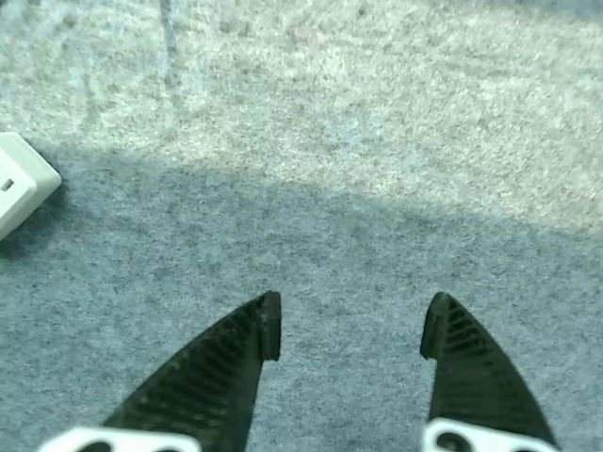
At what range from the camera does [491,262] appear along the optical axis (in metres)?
0.203

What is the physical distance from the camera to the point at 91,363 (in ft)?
0.702

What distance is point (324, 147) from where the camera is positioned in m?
0.188

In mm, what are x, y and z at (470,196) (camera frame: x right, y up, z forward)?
(72, 14, 195)

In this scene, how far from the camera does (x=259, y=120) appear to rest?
18.4cm

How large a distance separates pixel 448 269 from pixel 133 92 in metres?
0.163

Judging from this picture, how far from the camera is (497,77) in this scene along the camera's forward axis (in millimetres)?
182

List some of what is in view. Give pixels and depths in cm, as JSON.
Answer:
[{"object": "white socket block", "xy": [21, 193], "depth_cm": 16.9}]

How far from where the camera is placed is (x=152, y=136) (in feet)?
0.609

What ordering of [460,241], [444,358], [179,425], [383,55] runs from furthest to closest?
[460,241], [383,55], [444,358], [179,425]

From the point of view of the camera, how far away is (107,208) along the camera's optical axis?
193 millimetres

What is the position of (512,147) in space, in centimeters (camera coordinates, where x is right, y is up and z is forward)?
(8.8, 3.5, 18.9)

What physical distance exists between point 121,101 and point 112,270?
78 mm

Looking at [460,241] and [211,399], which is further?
[460,241]

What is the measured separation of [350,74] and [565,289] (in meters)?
0.146

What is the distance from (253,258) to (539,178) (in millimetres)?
136

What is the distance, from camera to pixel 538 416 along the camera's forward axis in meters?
0.082

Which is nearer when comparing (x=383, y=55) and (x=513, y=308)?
(x=383, y=55)
